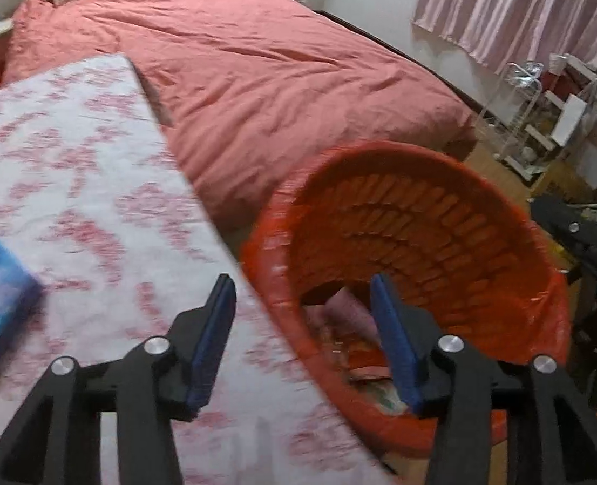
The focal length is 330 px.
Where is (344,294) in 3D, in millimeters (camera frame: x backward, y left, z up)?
(-445, -61, -71)

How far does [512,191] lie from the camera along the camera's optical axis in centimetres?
150.1

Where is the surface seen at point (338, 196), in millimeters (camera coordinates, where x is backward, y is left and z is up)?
(-304, -37, 42)

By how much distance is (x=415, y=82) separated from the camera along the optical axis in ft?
3.135

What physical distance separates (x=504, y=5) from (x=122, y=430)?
7.768 feet

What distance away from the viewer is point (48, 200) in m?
0.179

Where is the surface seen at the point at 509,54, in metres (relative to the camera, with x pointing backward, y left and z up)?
(-1.524, -1.339, 1.138)

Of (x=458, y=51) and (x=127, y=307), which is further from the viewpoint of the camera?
(x=458, y=51)

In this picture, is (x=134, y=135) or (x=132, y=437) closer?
(x=132, y=437)

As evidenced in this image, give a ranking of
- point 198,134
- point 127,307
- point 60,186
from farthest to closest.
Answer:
point 198,134 > point 60,186 > point 127,307

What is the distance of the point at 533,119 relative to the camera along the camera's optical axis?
144.5 cm

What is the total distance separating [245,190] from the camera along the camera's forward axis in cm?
58.4

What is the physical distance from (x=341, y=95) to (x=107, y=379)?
33.39 inches

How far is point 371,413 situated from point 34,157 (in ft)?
0.963

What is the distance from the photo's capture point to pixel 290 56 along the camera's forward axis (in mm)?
932

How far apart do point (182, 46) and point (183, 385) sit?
1080 millimetres

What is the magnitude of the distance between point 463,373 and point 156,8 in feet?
5.210

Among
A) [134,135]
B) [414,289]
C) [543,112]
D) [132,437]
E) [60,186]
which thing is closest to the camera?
[132,437]

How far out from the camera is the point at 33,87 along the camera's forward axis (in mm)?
246

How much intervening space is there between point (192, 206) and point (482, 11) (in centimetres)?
232.0

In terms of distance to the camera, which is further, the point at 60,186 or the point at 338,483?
the point at 60,186

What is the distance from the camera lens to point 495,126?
1.813 m

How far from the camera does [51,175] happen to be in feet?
0.626
